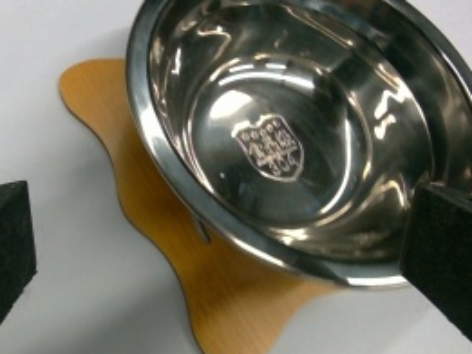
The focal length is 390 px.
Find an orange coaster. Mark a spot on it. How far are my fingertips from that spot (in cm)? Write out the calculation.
Where the fingertips would meet: pixel (216, 195), depth ≈ 11.4 cm
Orange coaster: pixel (245, 297), depth ≈ 14.7 cm
Forward = object depth - fingertip depth = 14.7 - 11.4 = 3.3 cm
Right of the fingertips ≈ 1.4 cm
Down from the fingertips ≈ 4.0 cm
Straight-line distance = sqrt(forward^2 + right^2 + down^2) = sqrt(3.3^2 + 1.4^2 + 4.0^2) = 5.4 cm
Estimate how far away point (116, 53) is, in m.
0.186
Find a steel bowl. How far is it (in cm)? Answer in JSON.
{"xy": [308, 103], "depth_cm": 18.2}
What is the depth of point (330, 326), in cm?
15.1
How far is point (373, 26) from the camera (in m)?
0.169
